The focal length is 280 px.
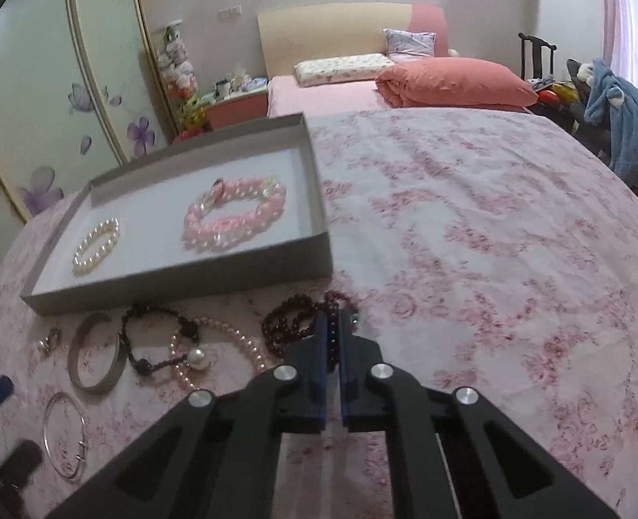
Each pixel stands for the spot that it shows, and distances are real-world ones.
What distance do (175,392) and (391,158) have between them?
0.265 meters

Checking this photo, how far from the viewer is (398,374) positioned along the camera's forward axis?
0.076 meters

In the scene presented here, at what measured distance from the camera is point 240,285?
16.5cm

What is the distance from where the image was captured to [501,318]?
5.16 inches

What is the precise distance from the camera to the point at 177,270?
0.480ft

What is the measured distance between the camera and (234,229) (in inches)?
7.69

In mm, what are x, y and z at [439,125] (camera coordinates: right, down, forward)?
(155, -174, 303)

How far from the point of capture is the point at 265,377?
7.8 centimetres

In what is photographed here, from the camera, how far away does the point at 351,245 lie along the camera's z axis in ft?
0.608

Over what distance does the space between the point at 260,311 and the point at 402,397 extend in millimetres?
110

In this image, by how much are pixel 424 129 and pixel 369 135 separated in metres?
0.073

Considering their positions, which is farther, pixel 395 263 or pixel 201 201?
pixel 201 201

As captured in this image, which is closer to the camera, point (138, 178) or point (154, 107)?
point (138, 178)

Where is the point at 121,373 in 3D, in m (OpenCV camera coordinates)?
(-0.133, 0.077, 0.137)

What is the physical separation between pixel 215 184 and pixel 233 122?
1831mm

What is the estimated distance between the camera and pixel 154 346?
0.492 ft

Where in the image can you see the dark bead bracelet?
(295, 323)

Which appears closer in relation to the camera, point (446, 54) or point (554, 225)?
point (554, 225)
